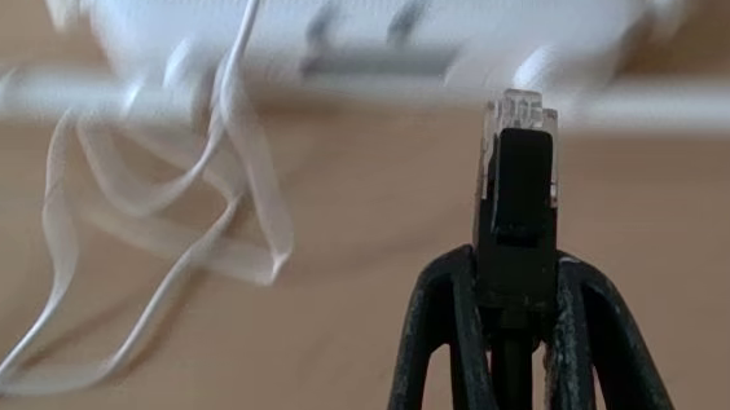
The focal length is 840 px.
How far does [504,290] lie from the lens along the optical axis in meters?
0.115

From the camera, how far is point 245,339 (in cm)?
30.2

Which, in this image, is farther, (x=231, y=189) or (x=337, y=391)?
(x=231, y=189)

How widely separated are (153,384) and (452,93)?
0.157 meters

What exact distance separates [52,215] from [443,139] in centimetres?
15.5

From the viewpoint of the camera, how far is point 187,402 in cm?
29.1

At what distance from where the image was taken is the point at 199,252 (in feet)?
1.059

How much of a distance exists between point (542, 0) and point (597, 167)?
66mm

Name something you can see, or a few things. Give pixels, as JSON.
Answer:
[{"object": "ethernet cable", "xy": [513, 189]}]

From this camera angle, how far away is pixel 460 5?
32.4 cm

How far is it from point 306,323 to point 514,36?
0.130 m

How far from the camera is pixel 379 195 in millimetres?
327

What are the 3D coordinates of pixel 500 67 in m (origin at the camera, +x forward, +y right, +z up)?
(0.315, 0.051, 0.050)

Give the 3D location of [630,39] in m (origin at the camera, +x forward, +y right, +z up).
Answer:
(0.327, 0.104, 0.064)

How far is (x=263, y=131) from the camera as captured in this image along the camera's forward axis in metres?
0.348

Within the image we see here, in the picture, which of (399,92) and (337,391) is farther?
(399,92)

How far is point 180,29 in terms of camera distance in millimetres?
333
